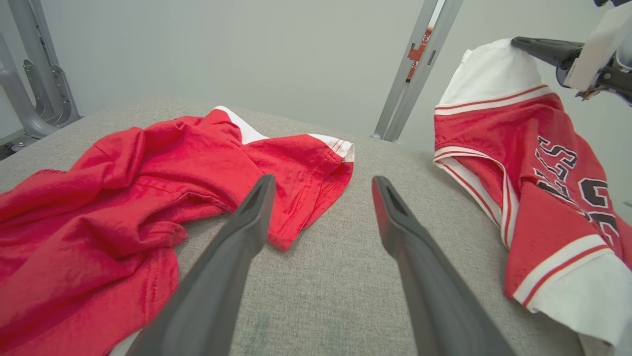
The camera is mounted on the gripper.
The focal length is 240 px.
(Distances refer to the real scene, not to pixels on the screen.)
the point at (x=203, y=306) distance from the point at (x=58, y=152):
332 millimetres
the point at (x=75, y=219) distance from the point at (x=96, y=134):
232 millimetres
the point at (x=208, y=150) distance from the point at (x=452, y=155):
293 millimetres
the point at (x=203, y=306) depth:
57 millimetres
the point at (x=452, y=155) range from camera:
315 millimetres
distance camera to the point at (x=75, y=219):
123 millimetres
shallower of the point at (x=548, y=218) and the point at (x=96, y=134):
The point at (x=548, y=218)
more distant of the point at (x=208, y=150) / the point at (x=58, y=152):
The point at (x=58, y=152)
